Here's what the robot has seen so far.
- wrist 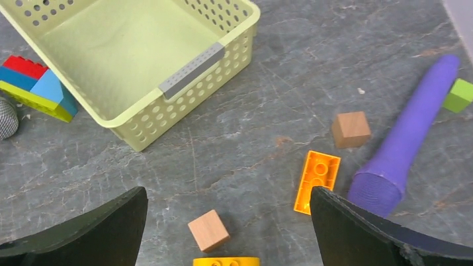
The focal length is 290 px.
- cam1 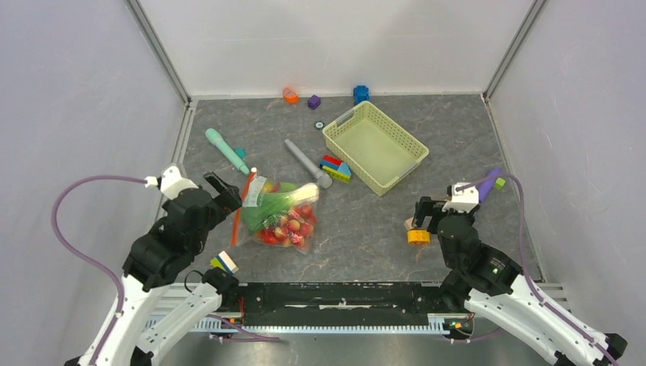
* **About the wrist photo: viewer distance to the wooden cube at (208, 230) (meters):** 0.275
